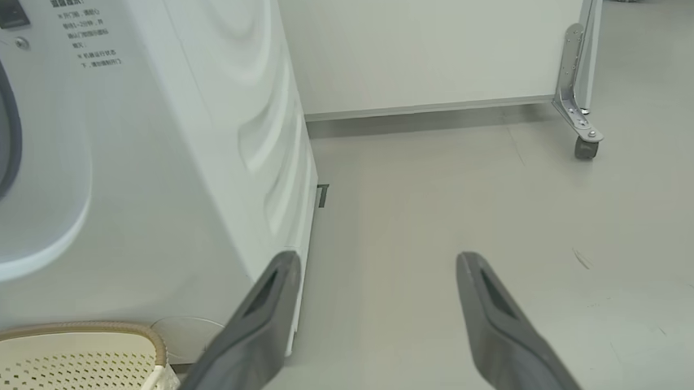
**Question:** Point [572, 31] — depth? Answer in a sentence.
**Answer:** The range from the camera to point [572, 31] is 0.895m.

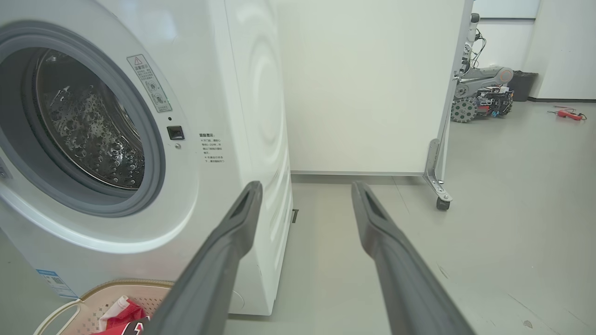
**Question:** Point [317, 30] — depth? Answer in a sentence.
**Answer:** The range from the camera to point [317, 30] is 0.785m.

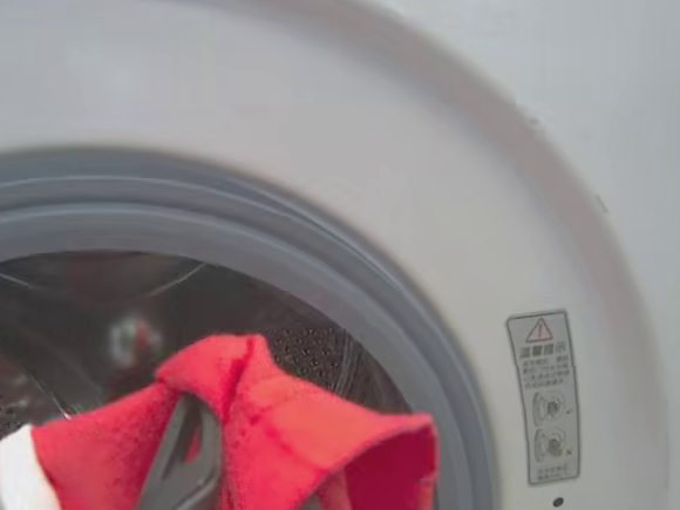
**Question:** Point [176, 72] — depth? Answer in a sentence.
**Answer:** The range from the camera to point [176, 72] is 0.187m.

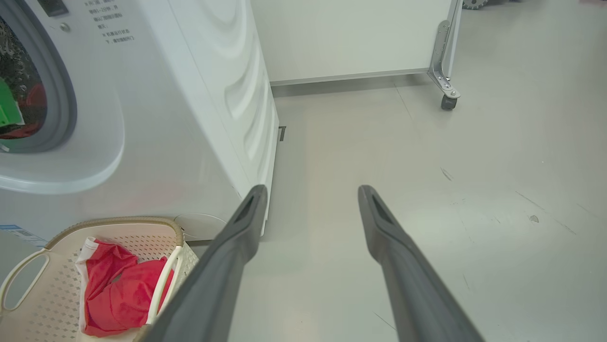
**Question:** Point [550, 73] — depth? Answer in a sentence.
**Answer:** The range from the camera to point [550, 73] is 0.863m.

